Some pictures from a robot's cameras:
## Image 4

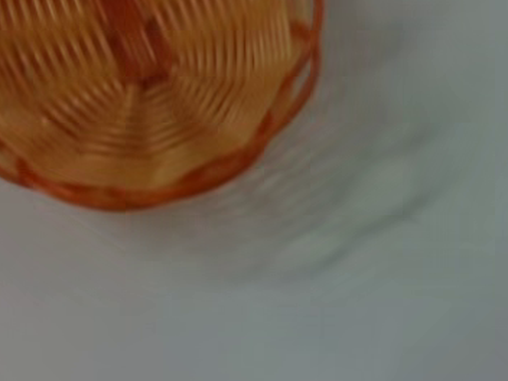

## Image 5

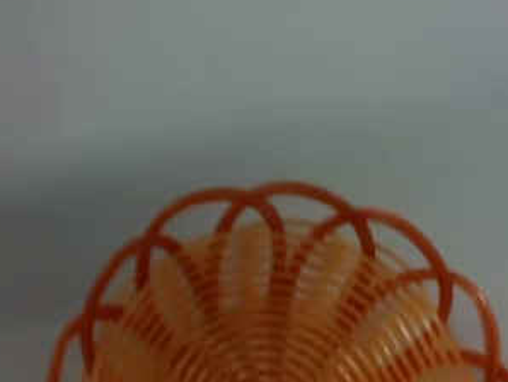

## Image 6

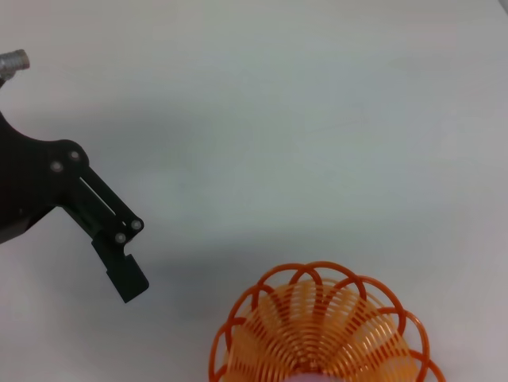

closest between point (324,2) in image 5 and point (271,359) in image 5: point (271,359) in image 5
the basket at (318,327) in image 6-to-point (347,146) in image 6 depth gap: 9.8 cm
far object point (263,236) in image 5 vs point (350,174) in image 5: point (350,174) in image 5
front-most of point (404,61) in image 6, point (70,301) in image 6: point (70,301) in image 6
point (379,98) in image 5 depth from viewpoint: 35.7 cm
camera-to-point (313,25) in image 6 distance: 46.3 cm
